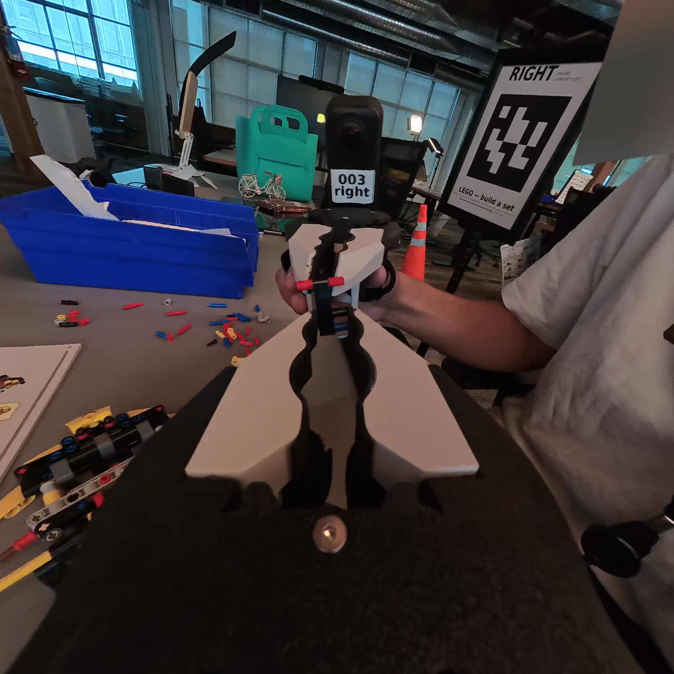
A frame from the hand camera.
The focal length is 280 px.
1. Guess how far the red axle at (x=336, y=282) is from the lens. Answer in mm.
144
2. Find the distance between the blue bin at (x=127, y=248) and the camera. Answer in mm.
375
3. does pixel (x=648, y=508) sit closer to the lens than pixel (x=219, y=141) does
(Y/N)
Y
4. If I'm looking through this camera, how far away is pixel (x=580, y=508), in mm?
271
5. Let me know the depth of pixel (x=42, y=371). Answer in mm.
268
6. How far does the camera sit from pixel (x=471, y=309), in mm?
389
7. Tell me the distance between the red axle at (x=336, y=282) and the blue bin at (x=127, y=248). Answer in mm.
372
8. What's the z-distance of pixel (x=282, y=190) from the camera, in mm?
1140
